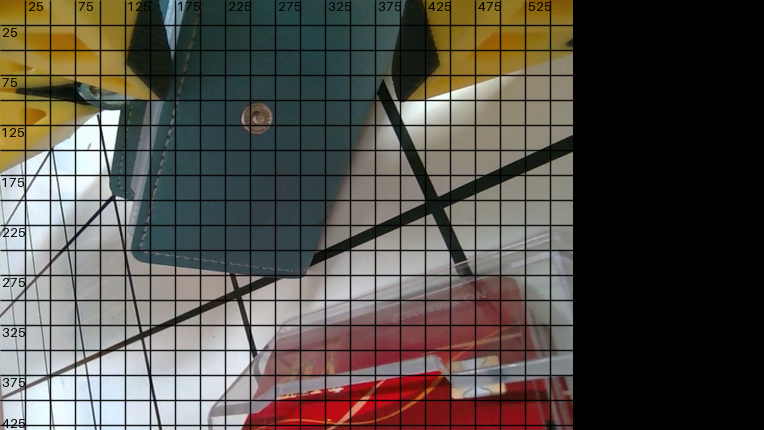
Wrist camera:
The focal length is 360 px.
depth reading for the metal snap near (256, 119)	10.5 centimetres
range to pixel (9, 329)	43.9 centimetres
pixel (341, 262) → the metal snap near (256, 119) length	6.2 centimetres
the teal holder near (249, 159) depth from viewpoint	10.9 centimetres
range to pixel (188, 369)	19.6 centimetres
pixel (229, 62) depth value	9.5 centimetres
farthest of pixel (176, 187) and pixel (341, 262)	pixel (341, 262)
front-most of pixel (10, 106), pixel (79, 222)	pixel (10, 106)
